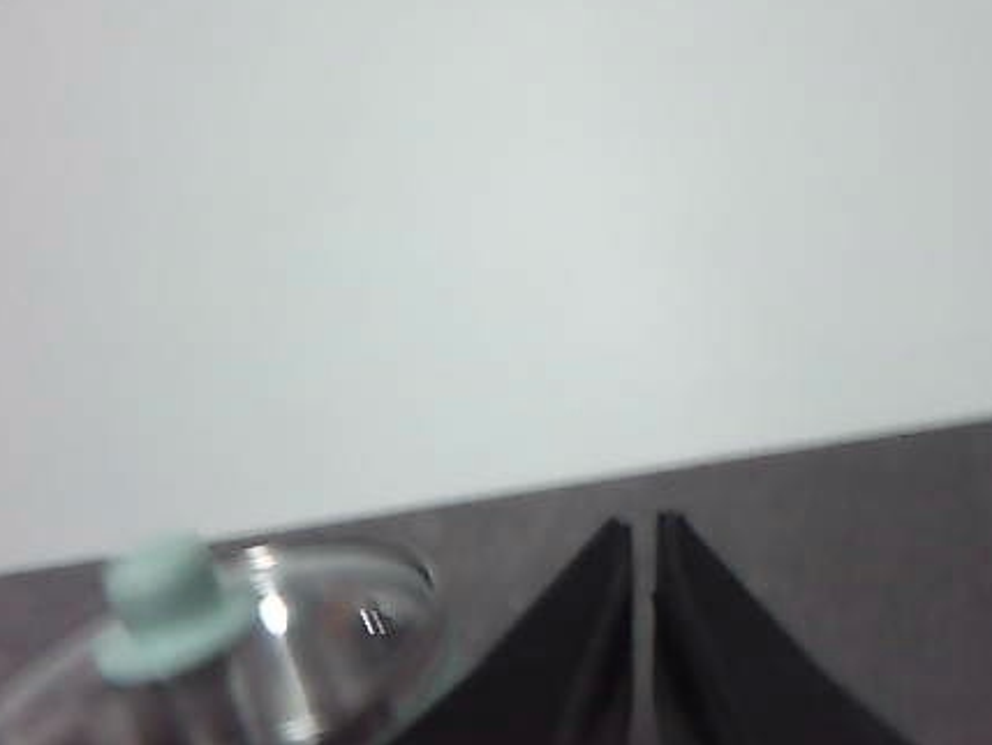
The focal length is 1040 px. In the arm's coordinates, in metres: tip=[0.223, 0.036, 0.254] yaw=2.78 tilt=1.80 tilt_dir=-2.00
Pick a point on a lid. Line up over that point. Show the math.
Lid: pixel (193, 686)
Where the gripper would land: below the picture
Gap right in the picture ≈ -0.171 m
Gap up in the picture ≈ 0.200 m
Picture right, in the arm's axes = (cos(yaw), sin(yaw)) = (cos(2.78), sin(2.78)) = (-0.935, 0.354)
Picture up, in the arm's axes = (-sin(yaw), cos(yaw)) = (-0.354, -0.935)
Move = gap right × picture right + gap up × picture up = -0.171 × (-0.935, 0.354) + 0.200 × (-0.354, -0.935) = (0.089, -0.248) m
Target = tip + move = (0.223, 0.036) + (0.089, -0.248) = (0.312, -0.212) m
Distance to move = √(0.089² + (-0.248)²) = 0.263 m
Lined up already (within 0.02 m)? 0.263 ≥ 0.02, so no
